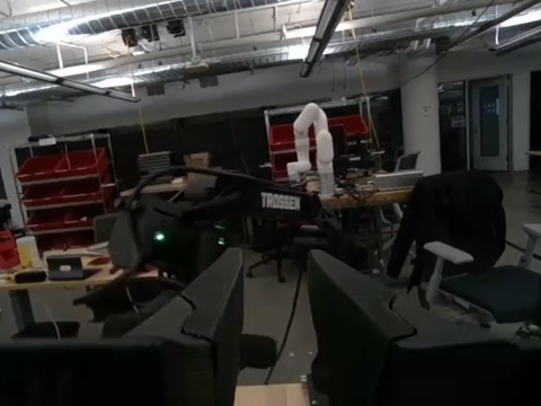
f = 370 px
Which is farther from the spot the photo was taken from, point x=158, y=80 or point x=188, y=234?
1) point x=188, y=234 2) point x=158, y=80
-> 2
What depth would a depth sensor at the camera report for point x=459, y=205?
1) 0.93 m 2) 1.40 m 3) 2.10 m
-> 3
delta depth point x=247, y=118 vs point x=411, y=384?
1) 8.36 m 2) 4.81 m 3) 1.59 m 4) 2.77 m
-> 2
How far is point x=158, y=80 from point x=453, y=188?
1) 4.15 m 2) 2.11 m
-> 1
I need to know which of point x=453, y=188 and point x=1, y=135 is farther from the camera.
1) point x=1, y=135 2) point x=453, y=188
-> 1
